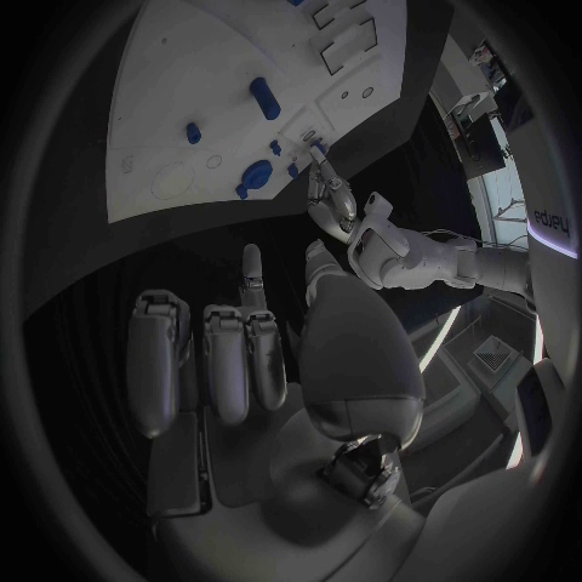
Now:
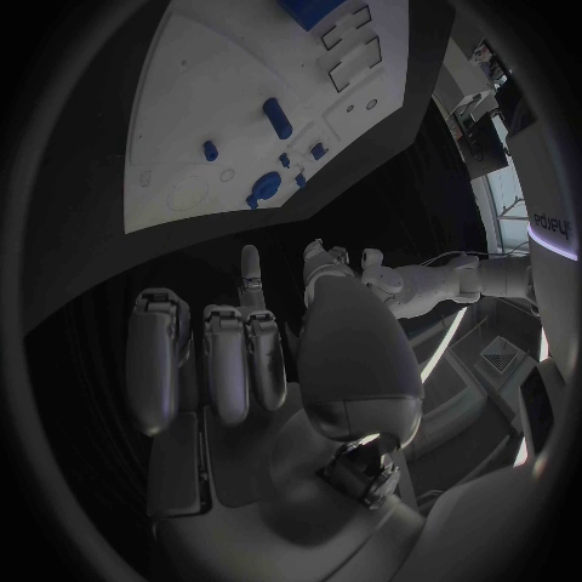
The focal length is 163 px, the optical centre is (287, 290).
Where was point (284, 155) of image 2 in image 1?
[275, 142]
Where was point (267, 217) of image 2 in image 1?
[259, 209]
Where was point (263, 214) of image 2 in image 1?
[255, 205]
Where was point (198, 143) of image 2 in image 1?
[180, 125]
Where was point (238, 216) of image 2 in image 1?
[227, 207]
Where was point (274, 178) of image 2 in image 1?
[265, 167]
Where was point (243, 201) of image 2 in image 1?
[232, 191]
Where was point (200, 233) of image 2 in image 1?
[188, 224]
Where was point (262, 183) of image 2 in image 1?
[252, 172]
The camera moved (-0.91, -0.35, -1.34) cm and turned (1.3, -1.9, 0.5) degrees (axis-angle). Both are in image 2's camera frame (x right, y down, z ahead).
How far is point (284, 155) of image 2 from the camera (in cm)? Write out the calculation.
Same point in image 1: (275, 142)
Lens distortion: too large to triangulate
Depth ≈ 23.9 cm
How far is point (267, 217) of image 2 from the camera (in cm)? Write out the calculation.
Same point in image 1: (259, 209)
Lens distortion: too large to triangulate
Depth ≈ 48.6 cm
